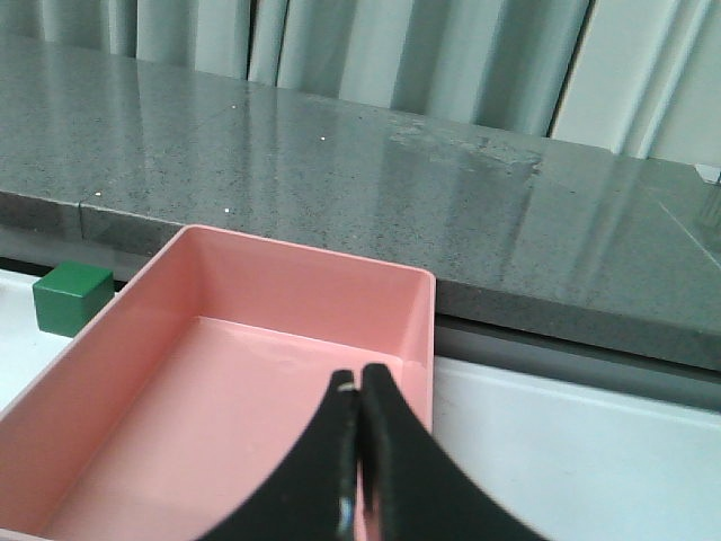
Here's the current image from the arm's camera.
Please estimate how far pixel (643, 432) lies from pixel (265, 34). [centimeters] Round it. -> approximately 92cm
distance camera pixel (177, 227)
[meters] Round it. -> approximately 0.54m
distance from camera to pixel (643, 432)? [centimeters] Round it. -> approximately 53cm
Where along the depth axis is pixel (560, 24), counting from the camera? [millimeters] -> approximately 1004mm
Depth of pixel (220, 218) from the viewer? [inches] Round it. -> approximately 22in
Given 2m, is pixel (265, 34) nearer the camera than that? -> yes
